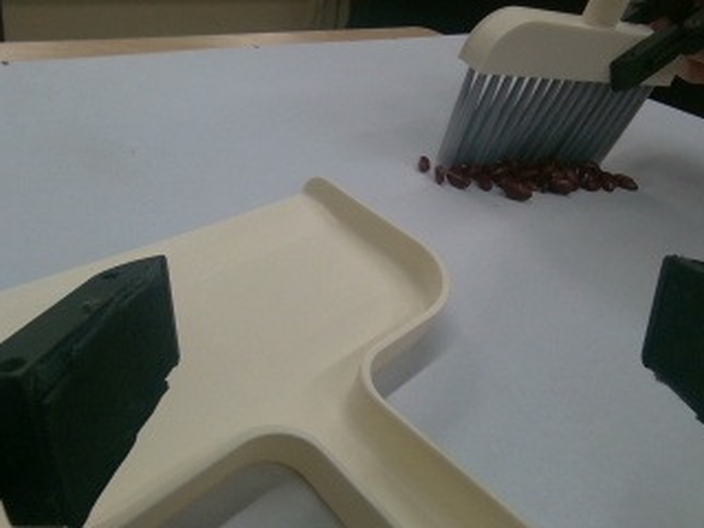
the spot at (141, 27) camera distance = 142.9 centimetres
estimated depth of the spot at (155, 190) = 23.2 centimetres
the spot at (144, 203) to the spot at (566, 366) depth separation = 3.2 centimetres
the spot at (669, 73) depth = 30.3 centimetres
camera range to the spot at (658, 460) = 16.1 centimetres
